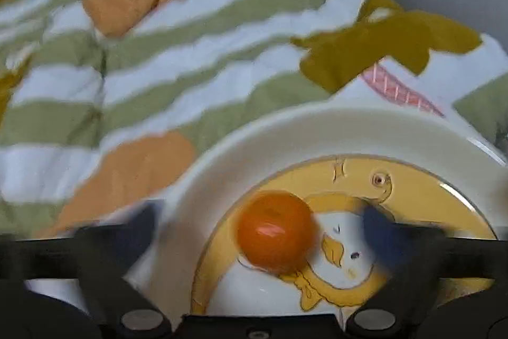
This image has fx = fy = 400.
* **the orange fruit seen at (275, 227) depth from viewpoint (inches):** 7
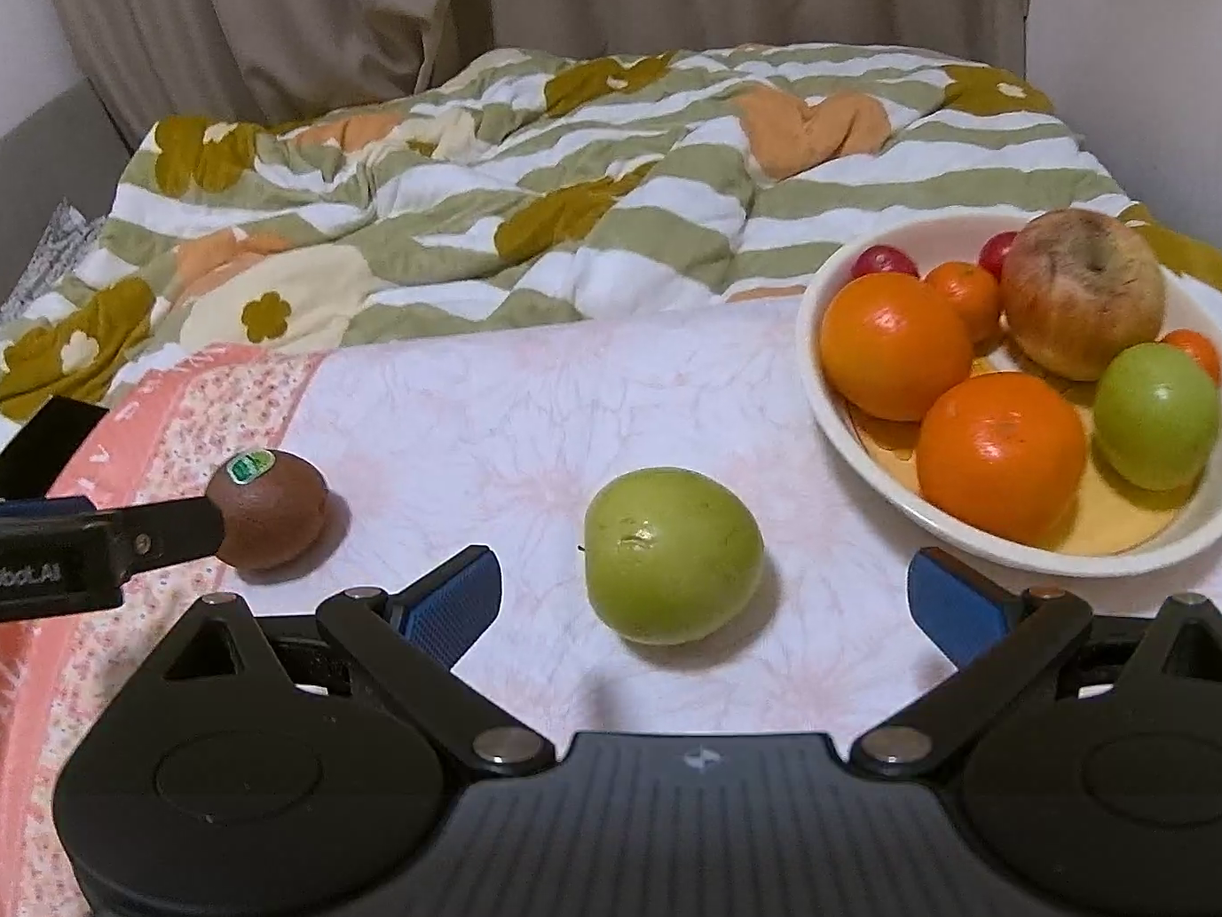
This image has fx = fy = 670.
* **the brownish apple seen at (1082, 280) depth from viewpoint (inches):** 9
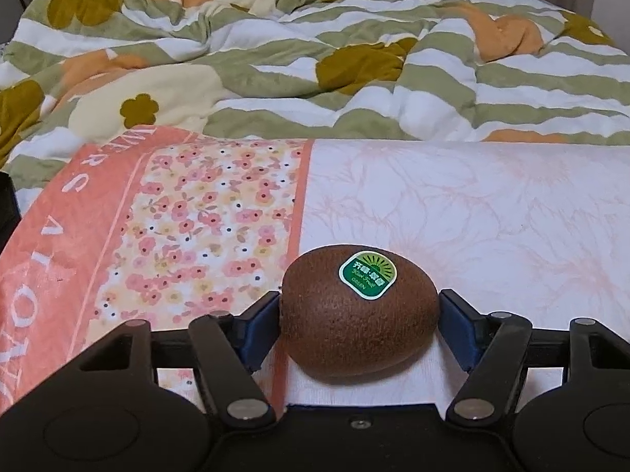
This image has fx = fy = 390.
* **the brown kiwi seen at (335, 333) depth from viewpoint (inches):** 5
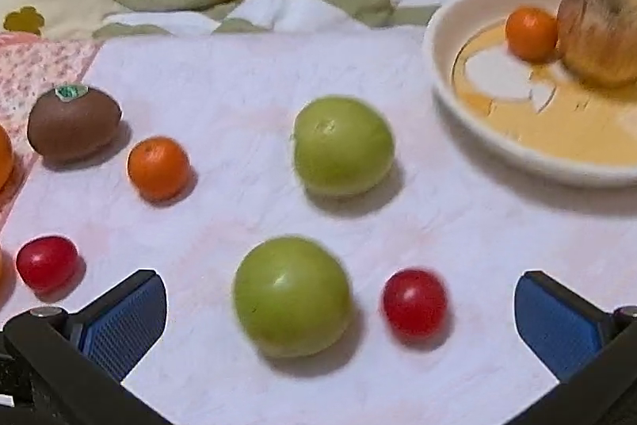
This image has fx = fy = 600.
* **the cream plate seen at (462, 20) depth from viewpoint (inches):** 16
